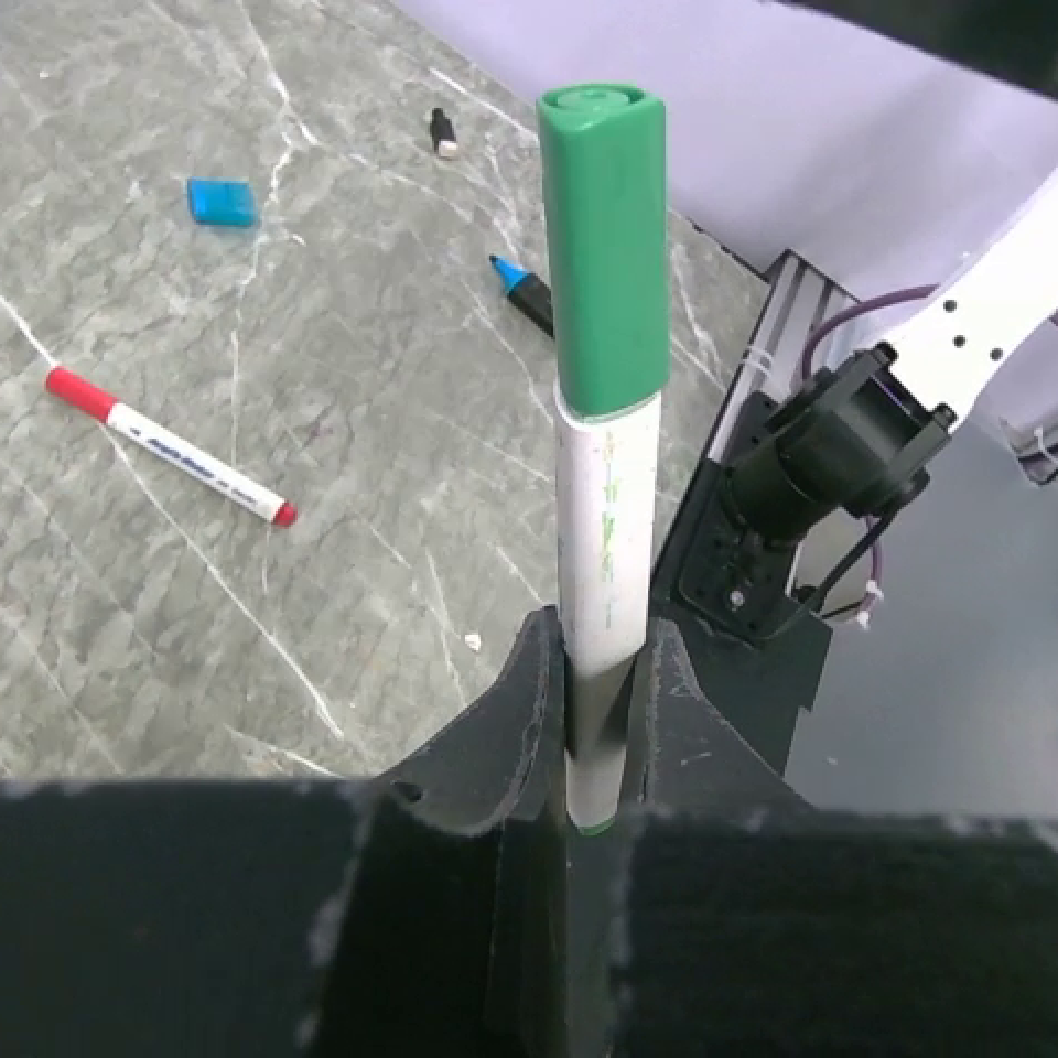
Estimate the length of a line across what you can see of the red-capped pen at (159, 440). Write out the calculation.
Real size ≈ 12.5 cm
Edge pixels: (49, 375), (293, 521)
Size in pixels = √((293 - 49)² + (521 - 375)²) = 284 px
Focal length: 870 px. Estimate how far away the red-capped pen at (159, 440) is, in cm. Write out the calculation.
Depth = focal length · real size / size in pixels = 870 · 12.5 / 284 = 38.3 cm
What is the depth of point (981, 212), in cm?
68.4
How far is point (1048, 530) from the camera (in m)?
0.759
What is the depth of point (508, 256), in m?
0.584
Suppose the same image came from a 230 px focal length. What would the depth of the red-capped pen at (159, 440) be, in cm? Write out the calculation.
Depth = focal length · real size / size in pixels = 230 · 12.5 / 284 = 10.1 cm
